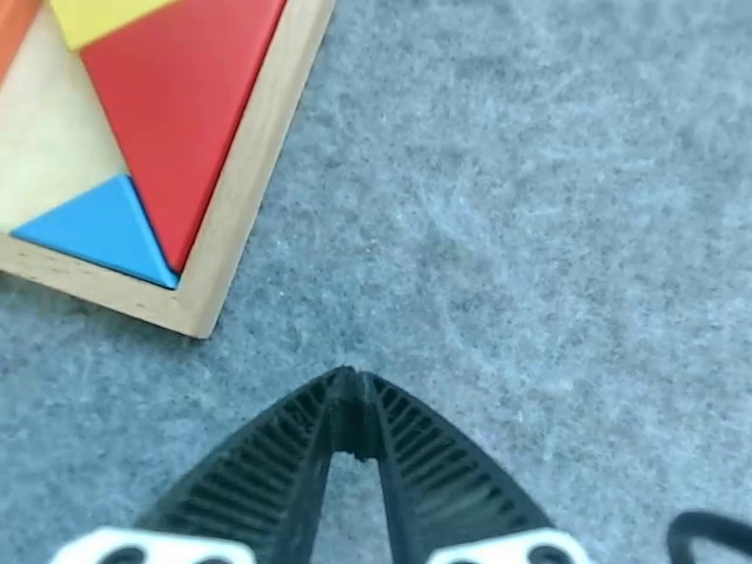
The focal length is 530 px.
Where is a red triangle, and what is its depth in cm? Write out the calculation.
Location: (173, 75)
Edge pixels: (93, 83), (231, 136)
Size in the image = sqrt((231 - 93)**2 + (136 - 83)**2) = 148 px
Actual size ~ 4.1 cm
Depth = focal length * actual size / size in the image = 530 * 4.1 / 148 = 14.7 cm
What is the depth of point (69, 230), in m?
0.136
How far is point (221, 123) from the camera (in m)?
0.138
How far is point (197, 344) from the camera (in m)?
0.140
